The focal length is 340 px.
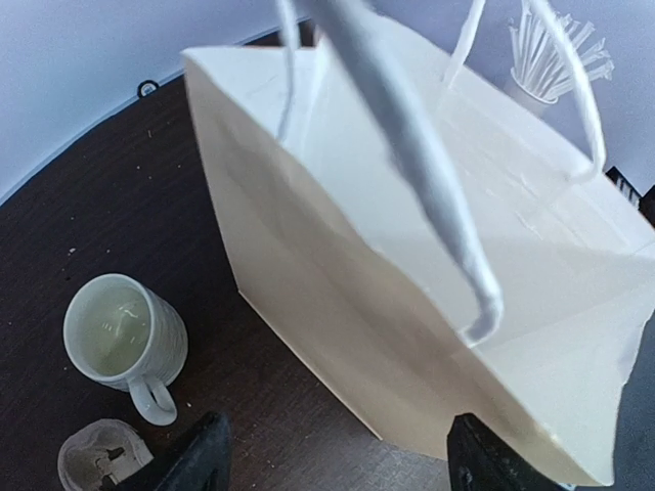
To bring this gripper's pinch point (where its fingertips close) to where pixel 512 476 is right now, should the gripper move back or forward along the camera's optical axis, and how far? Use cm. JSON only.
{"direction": "back", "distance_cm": 3.7}

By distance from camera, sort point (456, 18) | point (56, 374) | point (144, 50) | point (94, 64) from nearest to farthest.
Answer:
point (56, 374) < point (94, 64) < point (144, 50) < point (456, 18)

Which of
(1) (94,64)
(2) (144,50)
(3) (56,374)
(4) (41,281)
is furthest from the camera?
(2) (144,50)

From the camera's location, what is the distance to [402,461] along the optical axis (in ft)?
0.970

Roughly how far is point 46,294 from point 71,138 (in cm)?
25.4

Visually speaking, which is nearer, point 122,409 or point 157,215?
point 122,409

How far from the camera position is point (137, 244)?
35.1 cm

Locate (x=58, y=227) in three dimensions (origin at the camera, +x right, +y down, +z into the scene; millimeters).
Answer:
(-356, -36, 342)

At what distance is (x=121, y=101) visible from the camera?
1.491 ft

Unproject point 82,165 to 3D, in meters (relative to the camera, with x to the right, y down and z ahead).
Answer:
(-0.359, -0.128, 0.384)

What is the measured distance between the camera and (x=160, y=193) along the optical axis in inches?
15.04

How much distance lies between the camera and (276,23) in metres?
0.591

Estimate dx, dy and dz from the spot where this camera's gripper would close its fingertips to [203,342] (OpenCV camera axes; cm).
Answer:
(-13.5, 3.4, 22.7)

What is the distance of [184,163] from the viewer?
0.406 m

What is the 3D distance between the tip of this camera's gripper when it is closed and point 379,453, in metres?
0.251

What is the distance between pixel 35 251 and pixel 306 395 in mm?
383

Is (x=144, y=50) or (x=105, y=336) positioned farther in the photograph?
(x=144, y=50)

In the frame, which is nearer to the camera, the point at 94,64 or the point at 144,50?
the point at 94,64

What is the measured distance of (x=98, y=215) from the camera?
14.11 inches

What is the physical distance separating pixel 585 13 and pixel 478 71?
0.276 meters

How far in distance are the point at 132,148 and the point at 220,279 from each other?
24.3 centimetres

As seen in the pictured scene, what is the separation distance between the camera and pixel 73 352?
0.720 feet

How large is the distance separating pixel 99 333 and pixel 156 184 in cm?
20.1

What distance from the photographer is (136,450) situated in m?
0.227

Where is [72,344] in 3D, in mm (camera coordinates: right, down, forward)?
(-222, 74, 224)

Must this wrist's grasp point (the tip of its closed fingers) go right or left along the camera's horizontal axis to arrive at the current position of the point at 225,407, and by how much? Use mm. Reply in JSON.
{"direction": "left", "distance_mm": 107}

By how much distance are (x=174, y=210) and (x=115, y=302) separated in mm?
142
